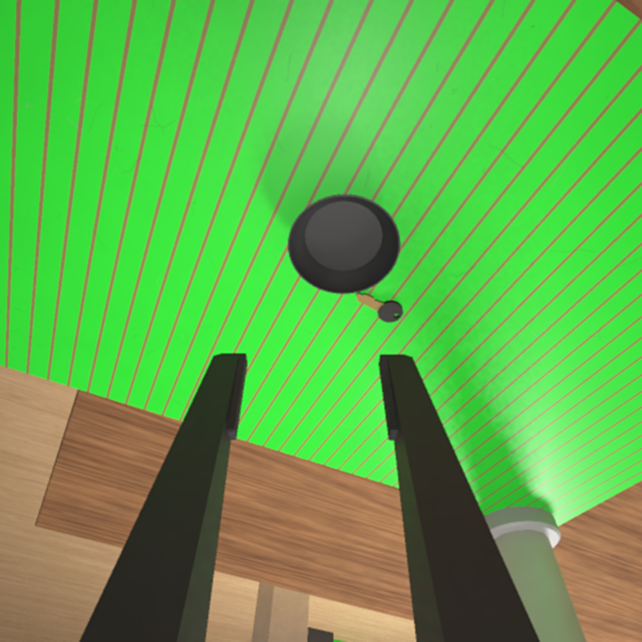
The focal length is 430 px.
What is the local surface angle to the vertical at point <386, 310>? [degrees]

around 89 deg

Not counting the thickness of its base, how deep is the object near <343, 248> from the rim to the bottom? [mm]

around 14 millimetres

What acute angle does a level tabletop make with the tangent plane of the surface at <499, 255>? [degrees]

around 0 deg

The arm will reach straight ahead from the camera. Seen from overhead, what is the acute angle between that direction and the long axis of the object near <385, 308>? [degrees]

around 52 deg

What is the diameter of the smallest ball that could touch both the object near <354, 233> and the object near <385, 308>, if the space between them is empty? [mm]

around 17 millimetres

